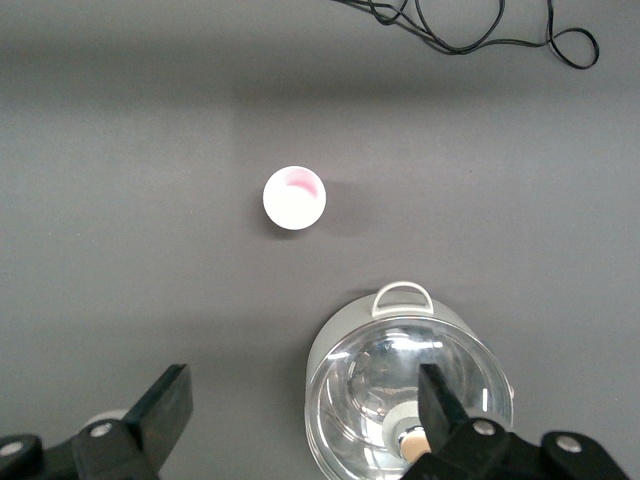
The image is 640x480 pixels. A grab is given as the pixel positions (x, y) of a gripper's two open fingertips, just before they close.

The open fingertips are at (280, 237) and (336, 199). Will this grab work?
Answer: No

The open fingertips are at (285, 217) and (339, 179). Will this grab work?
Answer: No

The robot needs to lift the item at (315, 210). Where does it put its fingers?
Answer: [[272, 224], [330, 188]]

